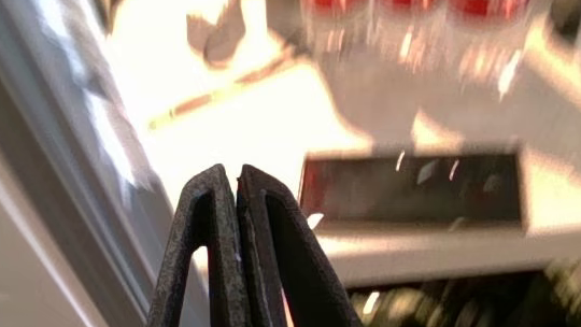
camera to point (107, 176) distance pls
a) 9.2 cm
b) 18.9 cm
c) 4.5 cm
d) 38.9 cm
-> d) 38.9 cm
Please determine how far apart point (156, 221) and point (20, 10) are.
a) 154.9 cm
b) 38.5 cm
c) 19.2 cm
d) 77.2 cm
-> c) 19.2 cm
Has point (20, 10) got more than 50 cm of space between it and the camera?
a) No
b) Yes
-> a) No
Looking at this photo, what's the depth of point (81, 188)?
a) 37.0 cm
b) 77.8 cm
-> a) 37.0 cm
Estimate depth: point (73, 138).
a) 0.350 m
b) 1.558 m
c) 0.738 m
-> a) 0.350 m
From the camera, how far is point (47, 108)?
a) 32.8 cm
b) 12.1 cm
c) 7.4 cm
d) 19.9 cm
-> a) 32.8 cm
